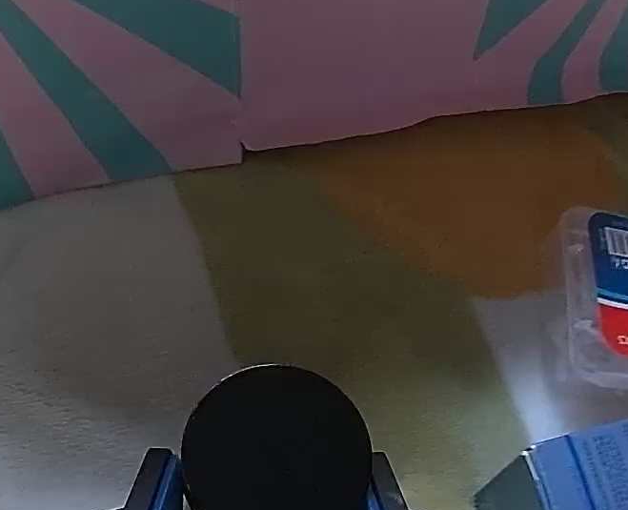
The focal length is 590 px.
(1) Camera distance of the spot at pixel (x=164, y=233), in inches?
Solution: 6.3
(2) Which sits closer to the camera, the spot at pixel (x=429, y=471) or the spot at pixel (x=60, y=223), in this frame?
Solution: spot at pixel (x=429, y=471)
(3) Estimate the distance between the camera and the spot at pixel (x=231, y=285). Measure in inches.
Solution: 6.0
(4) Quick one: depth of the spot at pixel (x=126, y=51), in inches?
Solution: 5.1
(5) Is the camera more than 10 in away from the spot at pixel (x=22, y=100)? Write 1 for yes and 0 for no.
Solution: 0
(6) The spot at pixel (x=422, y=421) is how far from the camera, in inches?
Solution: 5.6
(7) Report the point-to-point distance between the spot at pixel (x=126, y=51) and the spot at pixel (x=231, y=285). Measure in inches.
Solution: 2.6
